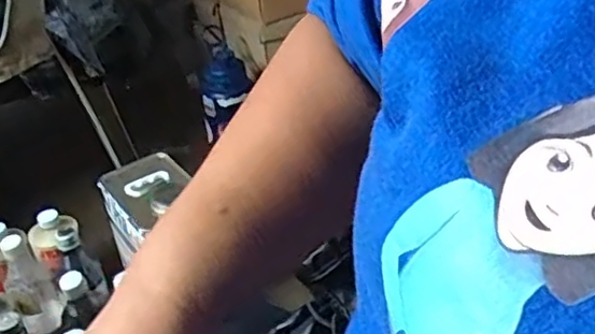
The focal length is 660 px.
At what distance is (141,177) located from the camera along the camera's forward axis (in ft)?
2.987

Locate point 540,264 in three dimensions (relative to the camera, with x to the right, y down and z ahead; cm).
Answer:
(5.3, 2.1, 14.6)

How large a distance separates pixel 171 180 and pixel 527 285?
794mm

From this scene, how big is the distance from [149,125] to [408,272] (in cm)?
160.1

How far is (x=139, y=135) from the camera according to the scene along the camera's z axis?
1.716m

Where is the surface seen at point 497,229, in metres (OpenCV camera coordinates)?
(0.046, 0.014, 0.154)

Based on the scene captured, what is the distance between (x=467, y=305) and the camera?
154 mm

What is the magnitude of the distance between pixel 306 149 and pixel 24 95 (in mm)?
1385

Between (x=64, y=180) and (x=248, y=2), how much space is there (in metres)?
0.615

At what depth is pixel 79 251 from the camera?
90.3 centimetres

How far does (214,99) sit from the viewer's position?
1070 millimetres

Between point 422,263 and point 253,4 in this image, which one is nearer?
point 422,263

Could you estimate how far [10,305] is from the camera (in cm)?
90.3

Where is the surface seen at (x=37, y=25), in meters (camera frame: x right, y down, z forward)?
(-0.379, -0.207, 0.941)

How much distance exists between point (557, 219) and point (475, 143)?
2.8 centimetres

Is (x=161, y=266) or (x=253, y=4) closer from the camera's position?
(x=161, y=266)

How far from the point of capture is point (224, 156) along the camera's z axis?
1.031ft

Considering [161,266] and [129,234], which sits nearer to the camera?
[161,266]

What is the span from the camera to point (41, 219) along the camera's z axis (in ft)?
3.196

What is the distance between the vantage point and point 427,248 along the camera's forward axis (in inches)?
6.59

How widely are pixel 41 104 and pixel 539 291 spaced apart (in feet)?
5.240

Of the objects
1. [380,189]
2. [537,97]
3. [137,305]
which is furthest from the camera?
[137,305]

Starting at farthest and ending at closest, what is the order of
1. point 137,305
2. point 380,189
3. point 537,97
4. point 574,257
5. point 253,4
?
point 253,4 > point 137,305 > point 380,189 > point 537,97 > point 574,257
